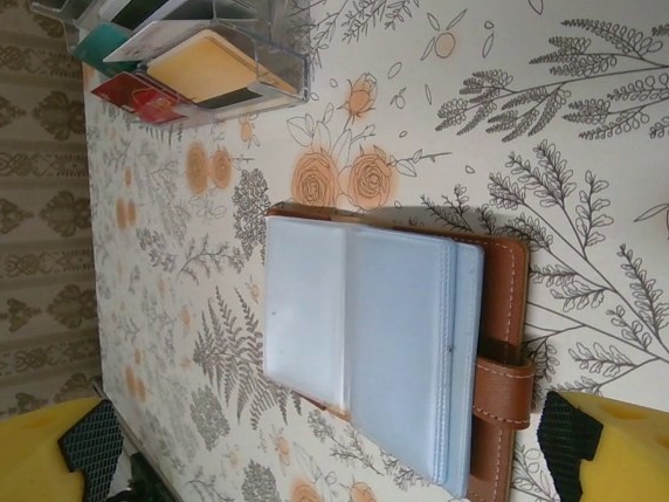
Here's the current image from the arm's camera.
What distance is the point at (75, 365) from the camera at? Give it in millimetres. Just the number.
692
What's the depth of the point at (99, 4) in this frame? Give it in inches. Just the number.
9.7
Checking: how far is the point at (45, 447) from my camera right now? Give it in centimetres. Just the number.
7.0
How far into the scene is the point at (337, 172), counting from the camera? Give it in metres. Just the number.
0.227
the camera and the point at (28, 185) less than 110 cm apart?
yes
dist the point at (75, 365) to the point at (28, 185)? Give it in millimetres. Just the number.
279
